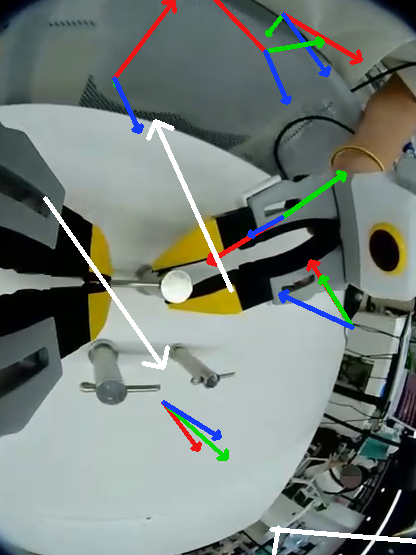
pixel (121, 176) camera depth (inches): 6.1
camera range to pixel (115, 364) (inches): 5.1
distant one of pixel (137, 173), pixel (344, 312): pixel (344, 312)
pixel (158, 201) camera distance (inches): 6.8
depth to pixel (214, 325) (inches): 8.4
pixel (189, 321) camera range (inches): 7.7
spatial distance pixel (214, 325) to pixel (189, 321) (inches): 1.2
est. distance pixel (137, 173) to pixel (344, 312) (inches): 18.2
